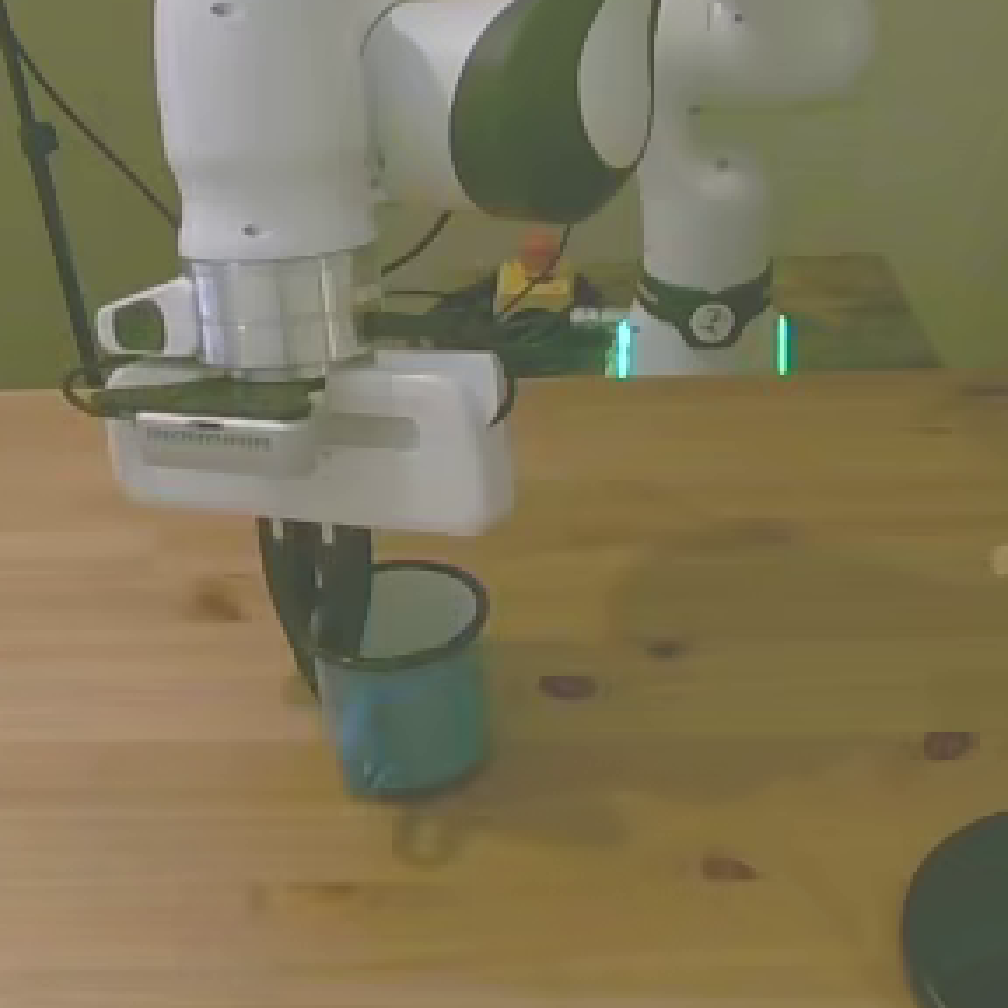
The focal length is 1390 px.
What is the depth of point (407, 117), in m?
0.60
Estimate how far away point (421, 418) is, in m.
0.60
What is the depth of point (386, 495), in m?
0.62
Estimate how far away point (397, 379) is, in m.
0.59
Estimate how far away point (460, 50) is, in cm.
58.5
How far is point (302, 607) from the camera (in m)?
0.67
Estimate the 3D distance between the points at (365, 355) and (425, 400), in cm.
4.0
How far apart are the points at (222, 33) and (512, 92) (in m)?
0.12
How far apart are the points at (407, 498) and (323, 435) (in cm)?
4.8
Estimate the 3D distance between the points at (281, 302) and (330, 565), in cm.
13.4
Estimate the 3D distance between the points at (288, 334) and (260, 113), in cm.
9.1
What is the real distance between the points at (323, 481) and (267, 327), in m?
0.08
